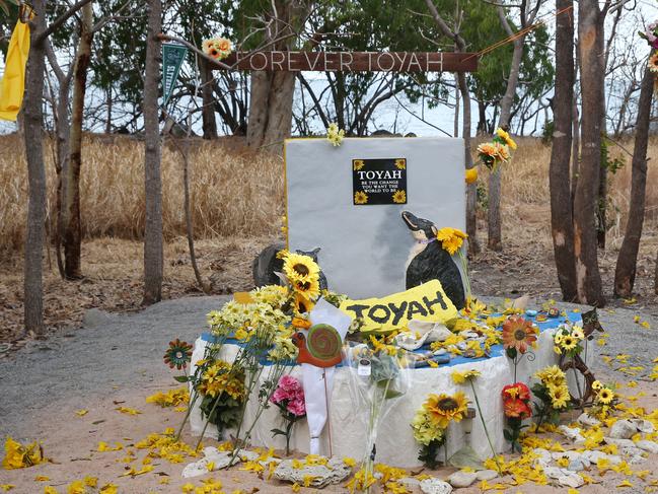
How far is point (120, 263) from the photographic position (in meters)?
10.8

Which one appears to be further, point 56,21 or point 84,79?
point 84,79

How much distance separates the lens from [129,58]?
19516mm

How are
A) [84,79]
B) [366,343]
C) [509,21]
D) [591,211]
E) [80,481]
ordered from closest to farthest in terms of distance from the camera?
[80,481] < [366,343] < [591,211] < [84,79] < [509,21]

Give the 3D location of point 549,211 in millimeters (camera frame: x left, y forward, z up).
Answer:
(-3961, 14766, 639)

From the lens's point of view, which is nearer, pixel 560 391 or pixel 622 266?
pixel 560 391

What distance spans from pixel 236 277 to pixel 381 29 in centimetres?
1368

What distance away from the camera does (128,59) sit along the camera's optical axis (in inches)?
698

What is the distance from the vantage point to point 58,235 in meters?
9.48

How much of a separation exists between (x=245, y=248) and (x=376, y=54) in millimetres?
5206

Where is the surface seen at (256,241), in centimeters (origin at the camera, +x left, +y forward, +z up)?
(107, 1205, 7)

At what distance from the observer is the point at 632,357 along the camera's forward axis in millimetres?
5957

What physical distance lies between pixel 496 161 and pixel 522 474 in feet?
8.55

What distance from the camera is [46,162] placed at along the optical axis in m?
12.3

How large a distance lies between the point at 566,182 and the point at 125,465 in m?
5.50

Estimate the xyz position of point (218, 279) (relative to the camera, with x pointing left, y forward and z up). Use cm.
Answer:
(135, 998, -39)

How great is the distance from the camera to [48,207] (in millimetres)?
10891

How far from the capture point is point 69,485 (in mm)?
3631

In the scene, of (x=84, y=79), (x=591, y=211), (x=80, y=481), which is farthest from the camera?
(x=84, y=79)

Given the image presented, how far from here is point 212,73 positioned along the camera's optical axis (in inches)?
957

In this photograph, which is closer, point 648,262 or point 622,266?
point 622,266

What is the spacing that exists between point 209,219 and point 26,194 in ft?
9.14

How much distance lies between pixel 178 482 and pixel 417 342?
55.8 inches
